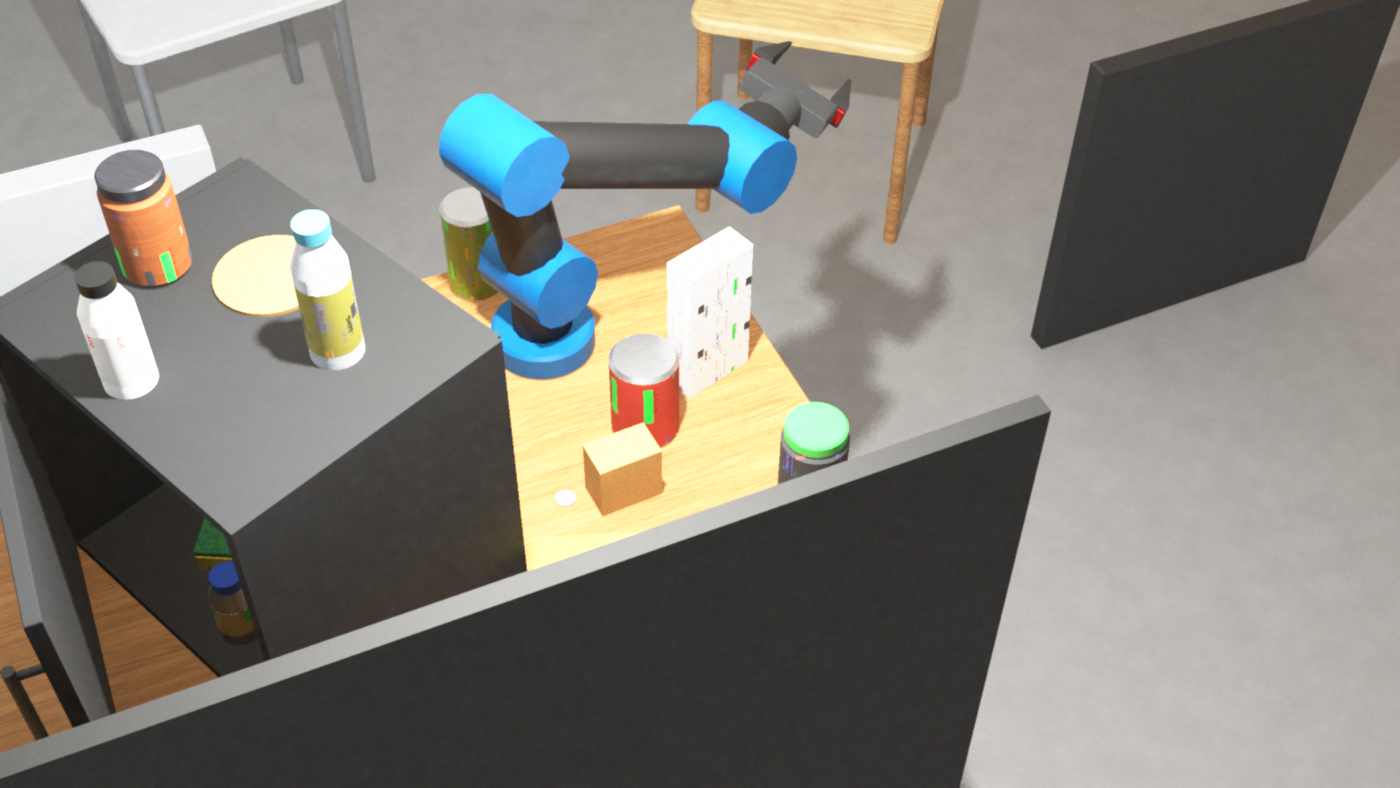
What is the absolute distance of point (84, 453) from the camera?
1.64m

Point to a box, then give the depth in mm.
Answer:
(622, 469), 1700 mm

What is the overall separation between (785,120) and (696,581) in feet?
2.31

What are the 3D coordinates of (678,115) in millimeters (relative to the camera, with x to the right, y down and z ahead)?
(-46, -592, 3570)

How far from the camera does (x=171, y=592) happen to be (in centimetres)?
165.4

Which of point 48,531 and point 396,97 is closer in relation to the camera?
point 48,531

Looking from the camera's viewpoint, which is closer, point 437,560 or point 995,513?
point 995,513

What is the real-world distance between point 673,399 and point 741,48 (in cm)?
190.4

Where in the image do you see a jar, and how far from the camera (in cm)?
(142, 217), 142.6 cm

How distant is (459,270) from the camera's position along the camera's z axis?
1.92 metres

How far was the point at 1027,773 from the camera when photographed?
2.51m

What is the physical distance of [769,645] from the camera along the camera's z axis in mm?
1436

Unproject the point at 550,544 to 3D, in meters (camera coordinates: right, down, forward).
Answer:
(-0.149, 0.150, 1.669)

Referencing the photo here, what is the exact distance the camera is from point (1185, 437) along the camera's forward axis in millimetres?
2966

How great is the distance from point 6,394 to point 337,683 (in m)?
0.49

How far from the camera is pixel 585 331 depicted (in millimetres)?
1872

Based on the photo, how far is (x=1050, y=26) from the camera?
12.474 ft

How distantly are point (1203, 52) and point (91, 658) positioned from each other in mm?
1980

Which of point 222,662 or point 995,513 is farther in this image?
point 222,662
